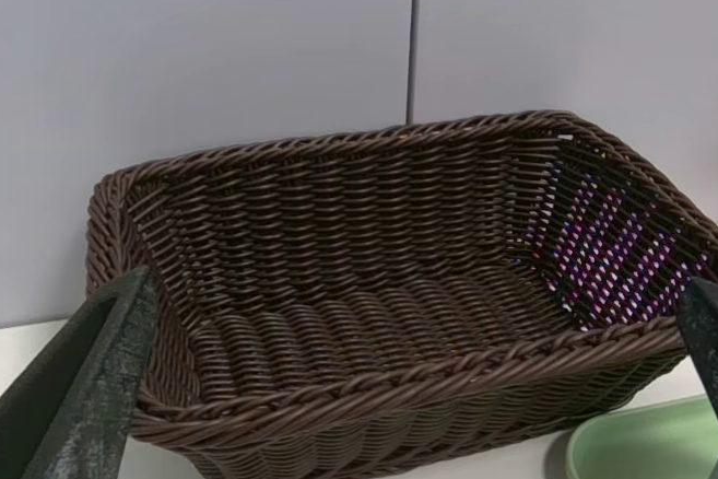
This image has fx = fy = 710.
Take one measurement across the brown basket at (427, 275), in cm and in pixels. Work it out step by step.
Actual size ≈ 18.9 cm
Opposite edges: (393, 128), (461, 454)
Size in pixels = √((461 − 393)² + (454 − 128)²) = 333 px
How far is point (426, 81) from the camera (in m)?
0.40
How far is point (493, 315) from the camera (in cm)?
43.3
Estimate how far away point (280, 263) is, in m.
0.43
